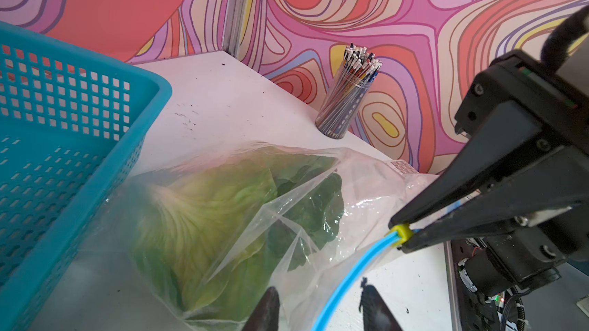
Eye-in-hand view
Would the teal basket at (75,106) remain out ahead of the end effector after it moves 44 cm forward? Format: JSON -> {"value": false}
In this wrist-cam shot, is the teal basket on the left or the right side of the fingers? Format: JSON -> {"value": "left"}
